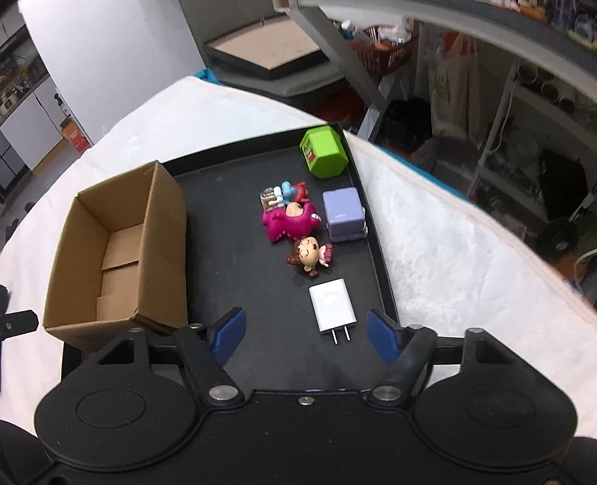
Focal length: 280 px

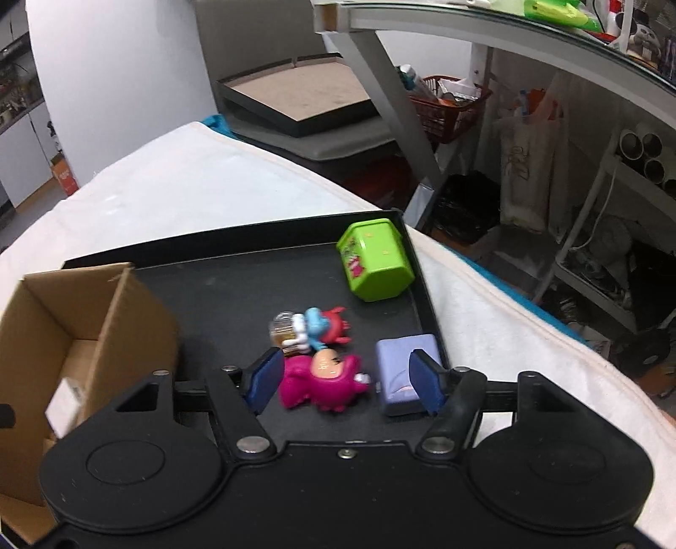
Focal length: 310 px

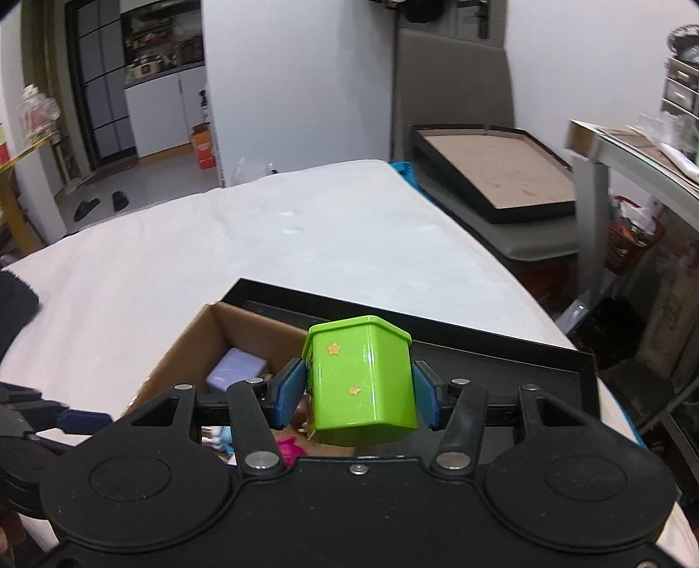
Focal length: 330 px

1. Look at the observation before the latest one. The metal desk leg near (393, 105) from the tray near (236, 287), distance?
0.315 m.
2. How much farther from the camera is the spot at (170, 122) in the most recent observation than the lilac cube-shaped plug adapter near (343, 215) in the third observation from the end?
1.741 m.
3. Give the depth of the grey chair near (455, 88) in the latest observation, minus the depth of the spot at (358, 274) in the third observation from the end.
0.428 m.
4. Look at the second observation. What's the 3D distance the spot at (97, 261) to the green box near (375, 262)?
0.307 m.
